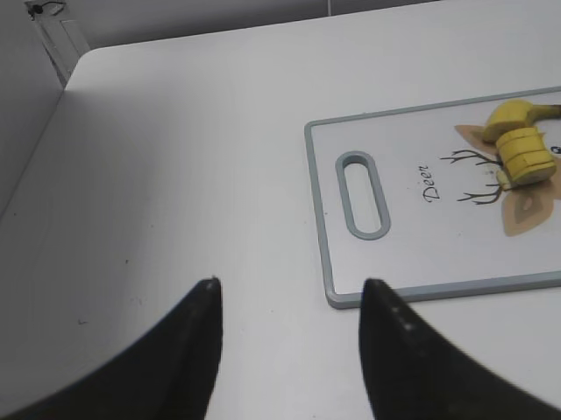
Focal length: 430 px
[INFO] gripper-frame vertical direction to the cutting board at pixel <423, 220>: down
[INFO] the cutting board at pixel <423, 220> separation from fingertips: 296 millimetres
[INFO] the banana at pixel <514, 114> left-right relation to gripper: right
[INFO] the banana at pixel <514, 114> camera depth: 416 millimetres
